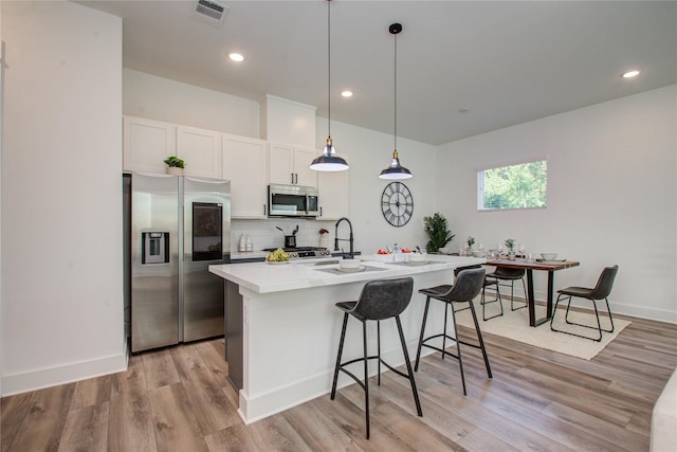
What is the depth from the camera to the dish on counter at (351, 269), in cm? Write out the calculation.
Opposite edges: (336, 269), (364, 269)
Real size parallel to the image plane ≈ 20.5 cm
Apparent size = 364 - 336 = 28 px
Focal length ≈ 310 px
Distance from the camera = focal length × real size / apparent size = 310 × 20.5 / 28 = 227.0 cm
